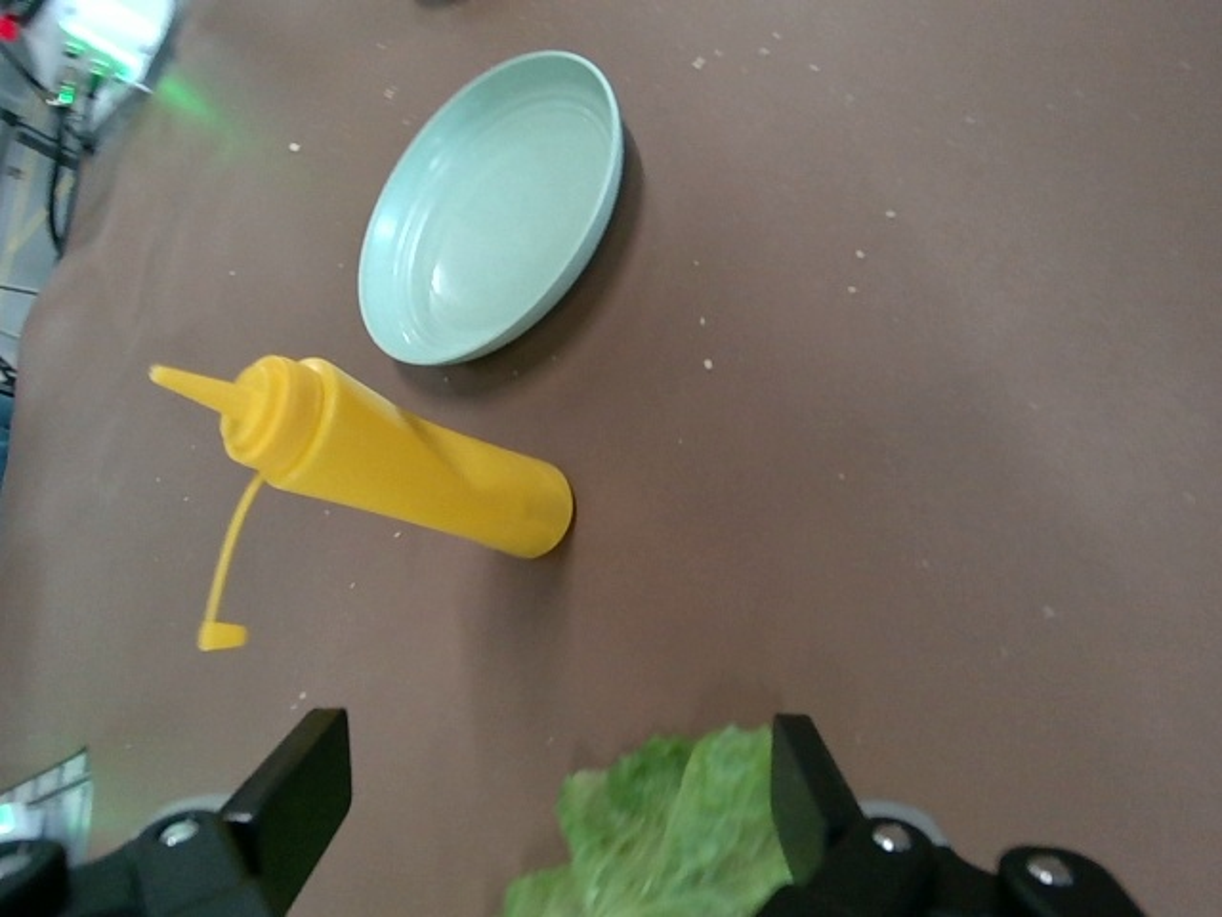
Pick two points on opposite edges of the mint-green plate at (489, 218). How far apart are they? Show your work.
True size ≈ 19.2 cm
Edges: (395, 358), (591, 64)
Size in pixels = √((591 − 395)² + (358 − 64)²) = 353 px
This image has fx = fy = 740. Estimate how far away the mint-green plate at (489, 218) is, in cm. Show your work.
Distance = focal length × true size ÷ size in pixels = 740 × 19.2 ÷ 353 = 40.2 cm
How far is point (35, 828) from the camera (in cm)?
55.6
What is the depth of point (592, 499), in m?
0.34
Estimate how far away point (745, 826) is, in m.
0.24
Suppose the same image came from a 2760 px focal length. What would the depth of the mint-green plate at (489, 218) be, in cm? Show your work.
Distance = focal length × true size ÷ size in pixels = 2760 × 19.2 ÷ 353 = 150.1 cm
